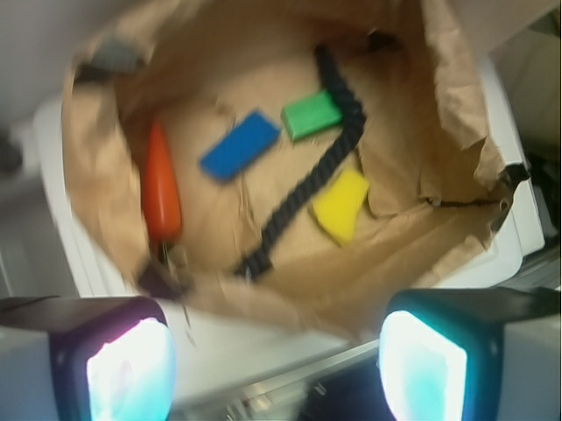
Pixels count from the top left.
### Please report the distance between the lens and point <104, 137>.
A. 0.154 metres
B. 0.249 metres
A.

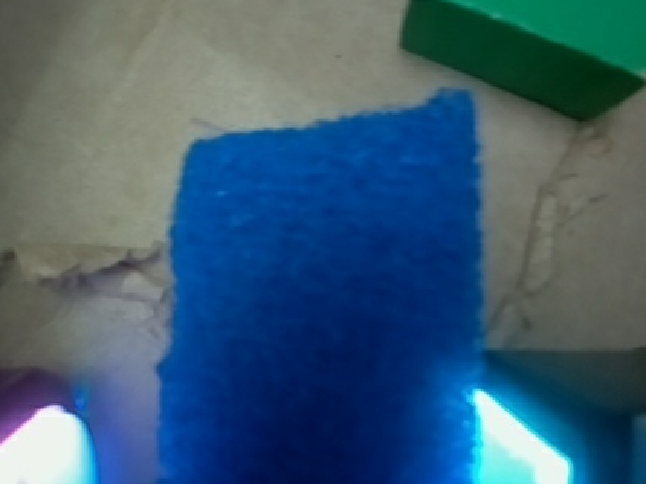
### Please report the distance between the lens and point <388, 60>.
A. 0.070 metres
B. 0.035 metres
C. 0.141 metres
A.

